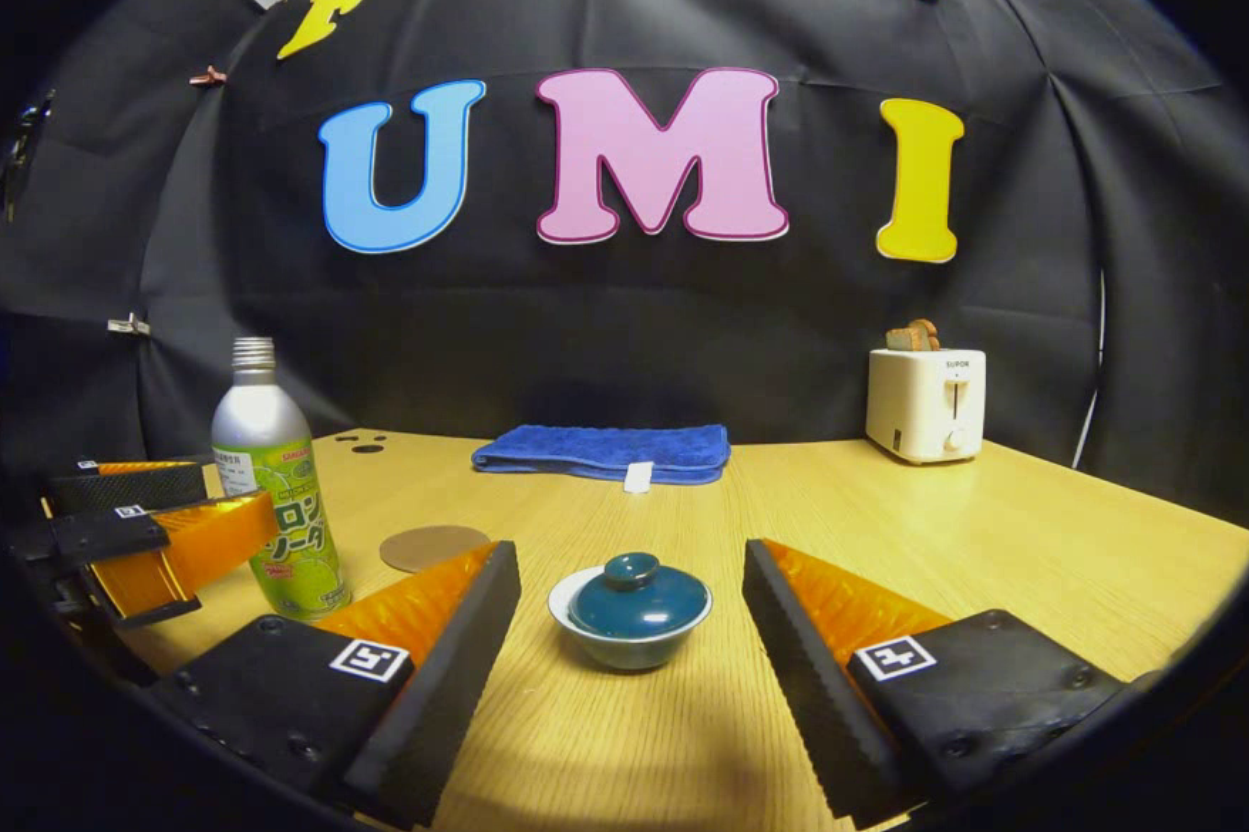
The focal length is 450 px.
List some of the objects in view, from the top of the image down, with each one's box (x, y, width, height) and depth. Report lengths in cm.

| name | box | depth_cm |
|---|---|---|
| pink letter M | [536, 68, 252, 177] | 59.0 |
| blue letter U | [317, 80, 168, 175] | 64.2 |
| yellow letter I | [876, 98, 88, 165] | 60.4 |
| green silver bottle | [211, 337, 140, 285] | 17.3 |
| white toaster | [866, 350, 120, 114] | 51.2 |
| blue towel | [472, 424, 258, 61] | 58.7 |
| brown round coaster | [378, 525, 111, 48] | 31.8 |
| teal lid | [569, 552, 138, 87] | 18.4 |
| white bowl | [548, 565, 165, 105] | 16.9 |

